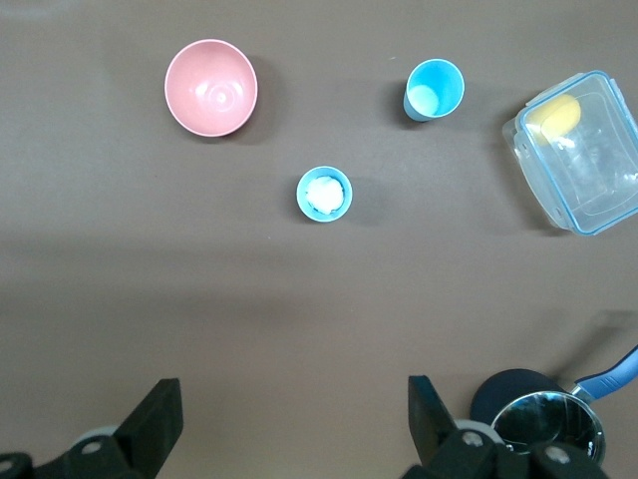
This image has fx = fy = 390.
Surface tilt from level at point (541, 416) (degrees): 8
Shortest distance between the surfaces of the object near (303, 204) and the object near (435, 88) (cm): 12.6
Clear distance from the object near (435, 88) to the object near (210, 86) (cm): 21.4
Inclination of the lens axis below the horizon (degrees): 83
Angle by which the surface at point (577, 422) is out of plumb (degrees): 46
